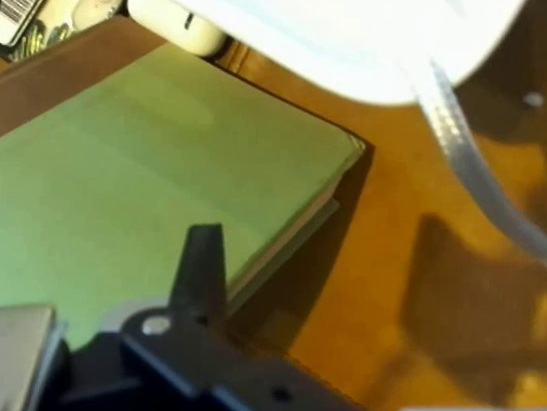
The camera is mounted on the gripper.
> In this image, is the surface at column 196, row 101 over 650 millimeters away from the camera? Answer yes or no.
no
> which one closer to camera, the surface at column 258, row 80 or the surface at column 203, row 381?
It's the surface at column 203, row 381.
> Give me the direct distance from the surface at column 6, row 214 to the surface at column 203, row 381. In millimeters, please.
Approximately 178 millimeters.
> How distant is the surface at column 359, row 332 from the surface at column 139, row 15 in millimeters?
I'd say 180 millimeters.
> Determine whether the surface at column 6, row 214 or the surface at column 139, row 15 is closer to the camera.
The surface at column 6, row 214 is in front.
